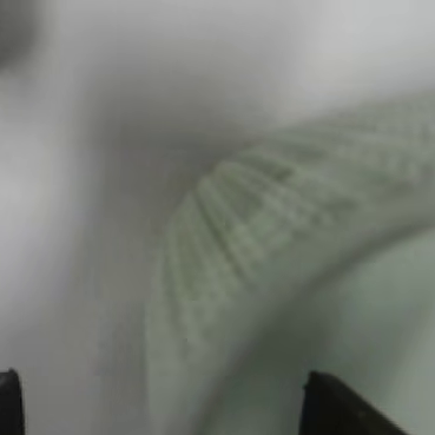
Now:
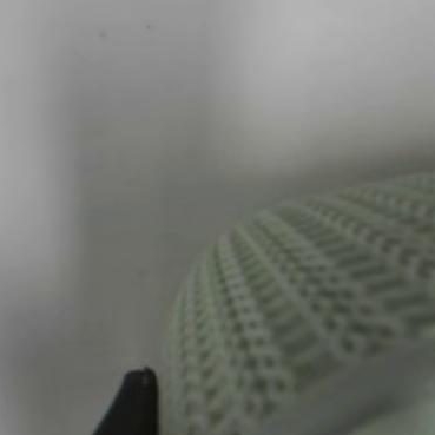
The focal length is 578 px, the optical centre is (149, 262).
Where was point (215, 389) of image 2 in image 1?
moved
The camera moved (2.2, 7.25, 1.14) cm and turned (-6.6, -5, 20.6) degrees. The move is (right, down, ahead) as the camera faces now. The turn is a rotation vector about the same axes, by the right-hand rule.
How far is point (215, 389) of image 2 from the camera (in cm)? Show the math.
Same point in image 1: it moved, so can't triangulate
Depth by eye ≈ 8.7 cm
